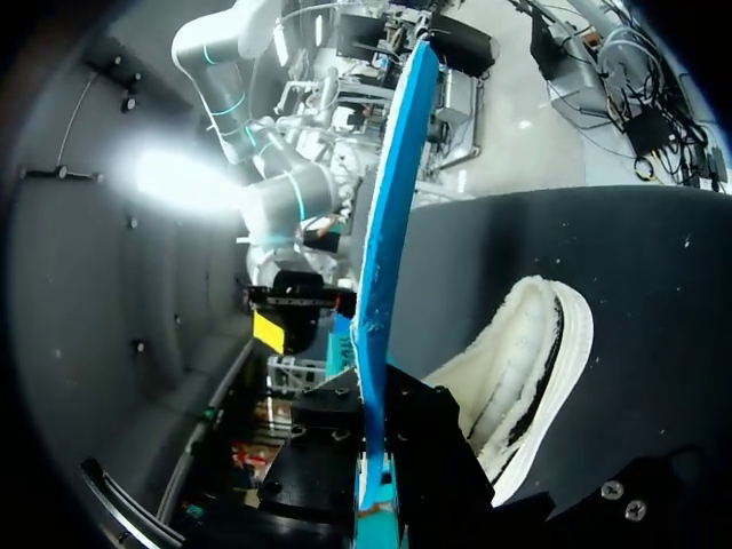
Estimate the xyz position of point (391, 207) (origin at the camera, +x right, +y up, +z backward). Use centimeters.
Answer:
(0.5, 1.9, -6.0)

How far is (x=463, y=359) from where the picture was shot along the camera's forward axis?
0.605ft

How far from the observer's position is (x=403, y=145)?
56 millimetres

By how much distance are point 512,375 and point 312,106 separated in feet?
6.263

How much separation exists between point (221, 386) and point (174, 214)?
8.856 feet

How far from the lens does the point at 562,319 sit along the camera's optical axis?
121 mm

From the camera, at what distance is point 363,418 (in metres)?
0.076

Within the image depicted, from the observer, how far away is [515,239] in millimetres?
228

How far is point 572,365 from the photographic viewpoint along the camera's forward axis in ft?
0.396

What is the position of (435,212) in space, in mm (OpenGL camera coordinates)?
(124, 137, -454)

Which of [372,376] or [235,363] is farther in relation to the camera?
[235,363]

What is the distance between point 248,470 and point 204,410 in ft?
4.105

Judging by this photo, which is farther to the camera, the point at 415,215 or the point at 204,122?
the point at 204,122

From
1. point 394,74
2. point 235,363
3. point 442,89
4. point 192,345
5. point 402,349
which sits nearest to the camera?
point 402,349

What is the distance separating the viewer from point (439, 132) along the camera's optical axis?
1.826 meters

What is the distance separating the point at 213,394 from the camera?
2.866 metres

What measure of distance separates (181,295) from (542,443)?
3.689 metres

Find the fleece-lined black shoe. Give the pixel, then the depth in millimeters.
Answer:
[526,356], 179 millimeters
